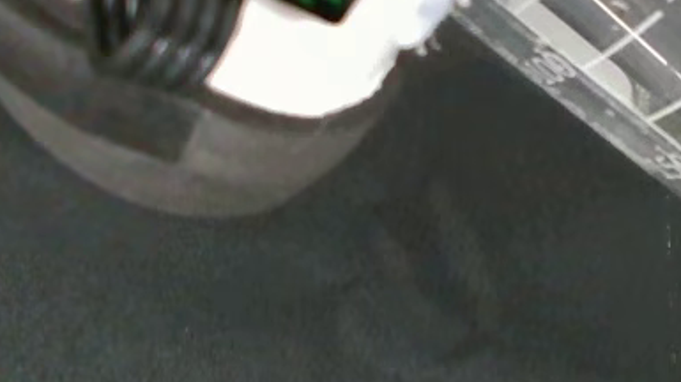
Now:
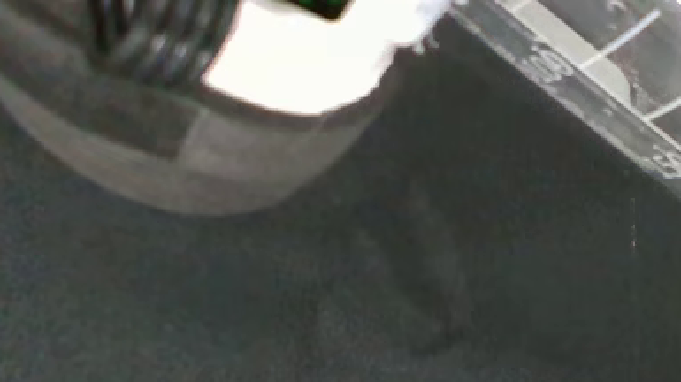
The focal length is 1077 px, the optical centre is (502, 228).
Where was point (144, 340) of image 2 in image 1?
[160, 345]
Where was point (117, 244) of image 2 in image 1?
[132, 247]
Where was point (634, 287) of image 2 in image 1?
[670, 290]
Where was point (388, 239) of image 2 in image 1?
[410, 240]
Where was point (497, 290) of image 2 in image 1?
[526, 294]
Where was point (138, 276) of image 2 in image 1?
[154, 279]
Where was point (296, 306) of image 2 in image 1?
[315, 310]
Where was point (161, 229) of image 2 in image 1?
[177, 230]
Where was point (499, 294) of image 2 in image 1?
[528, 297]
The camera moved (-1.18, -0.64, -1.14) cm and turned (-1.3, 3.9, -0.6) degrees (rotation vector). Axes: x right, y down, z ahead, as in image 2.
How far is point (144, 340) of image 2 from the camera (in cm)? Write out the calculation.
In image 1: (160, 345)
Lens distortion: small
Without the rotation = (160, 345) rotated by (1.3, -3.9, 0.6) degrees = (77, 319)
Disparity in x = 77 - 144 = -67 px
Pixels from centre = 77 - 502 = -425 px
Depth = (focal length * move right - pixels from centre * move ahead) / disparity = (1077 * (-1.18) - (-425) * (-1.14)) / (-67) = (-1270.86 - 484.5) / (-67) = -1755.36 / (-67) = 26.2 cm
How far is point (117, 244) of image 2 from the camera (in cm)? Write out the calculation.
In image 1: (132, 247)
Lens distortion: small
Without the rotation = (132, 247) rotated by (1.3, -3.9, 0.6) degrees = (48, 218)
Disparity in x = 48 - 117 = -69 px
Pixels from centre = 48 - 502 = -454 px
Depth = (focal length * move right - pixels from centre * move ahead) / disparity = (1077 * (-1.18) - (-454) * (-1.14)) / (-69) = (-1270.86 - 517.56) / (-69) = -1788.42 / (-69) = 25.9 cm
